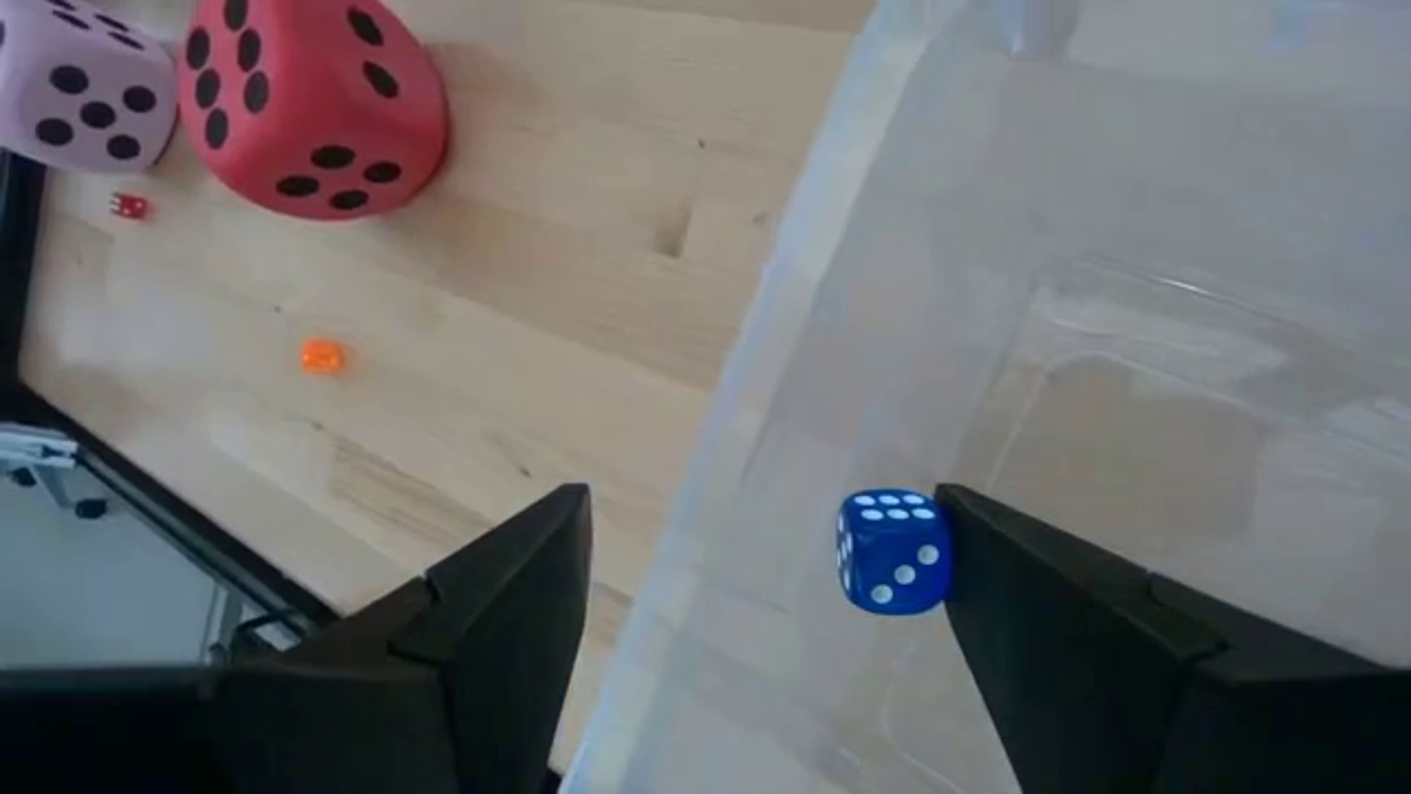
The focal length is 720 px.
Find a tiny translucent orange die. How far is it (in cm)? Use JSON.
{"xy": [320, 356], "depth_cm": 38.1}
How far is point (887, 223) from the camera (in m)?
0.251
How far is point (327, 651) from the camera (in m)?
0.060
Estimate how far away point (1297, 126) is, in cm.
19.9
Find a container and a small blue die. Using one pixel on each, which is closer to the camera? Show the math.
Container: pixel (1081, 318), depth ≈ 22.4 cm
Small blue die: pixel (894, 532), depth ≈ 9.9 cm
Depths: 9.9 < 22.4
Answer: small blue die
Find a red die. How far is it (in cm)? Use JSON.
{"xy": [316, 117], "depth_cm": 28.6}
